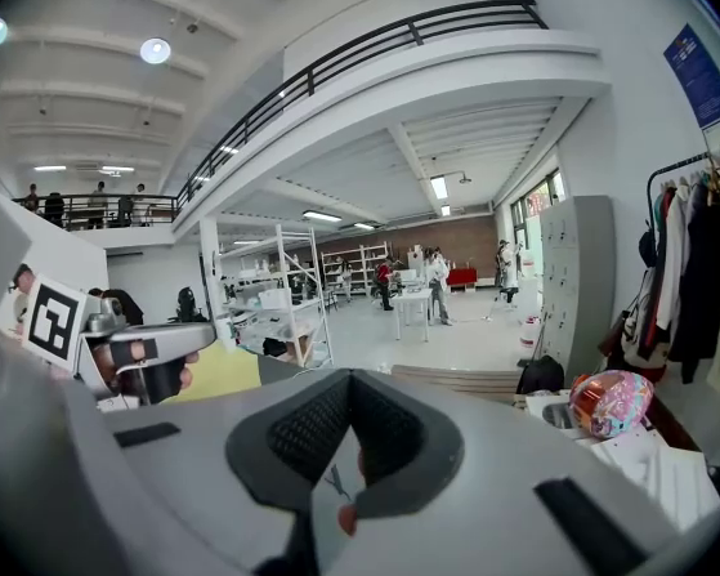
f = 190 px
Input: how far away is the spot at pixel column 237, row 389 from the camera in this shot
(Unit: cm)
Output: 89.3 centimetres, roughly.
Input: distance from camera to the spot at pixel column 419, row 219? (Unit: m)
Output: Its depth is about 5.778 metres.
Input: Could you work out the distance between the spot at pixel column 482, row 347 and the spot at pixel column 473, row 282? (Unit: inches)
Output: ~146.5 inches
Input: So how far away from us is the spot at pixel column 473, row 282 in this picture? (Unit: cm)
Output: I'd say 562.6 centimetres.
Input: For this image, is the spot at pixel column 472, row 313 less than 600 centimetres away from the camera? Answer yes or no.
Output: Yes
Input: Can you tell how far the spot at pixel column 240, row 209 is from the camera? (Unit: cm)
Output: Roughly 358.8 centimetres from the viewpoint.
